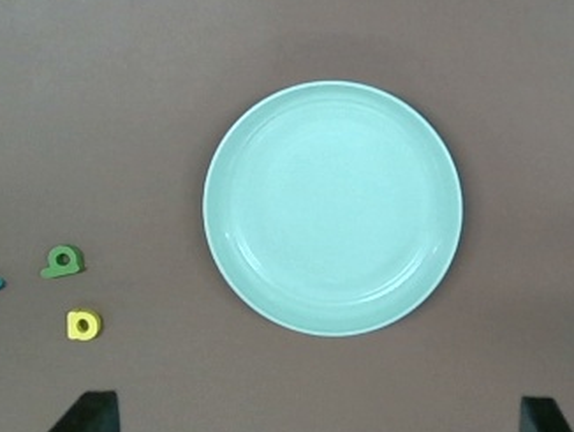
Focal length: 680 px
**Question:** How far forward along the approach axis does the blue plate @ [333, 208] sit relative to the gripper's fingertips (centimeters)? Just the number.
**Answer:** 37.8

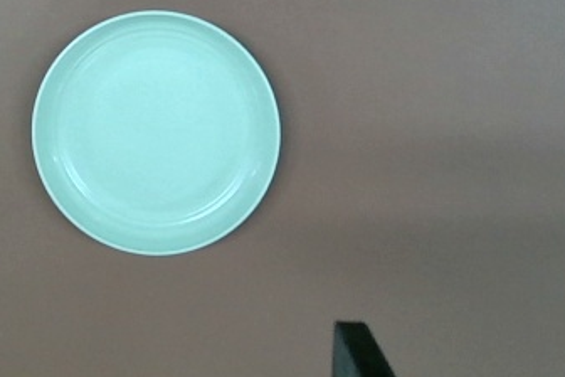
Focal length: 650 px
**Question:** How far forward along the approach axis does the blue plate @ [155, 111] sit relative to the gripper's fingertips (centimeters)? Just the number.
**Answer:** 37.6

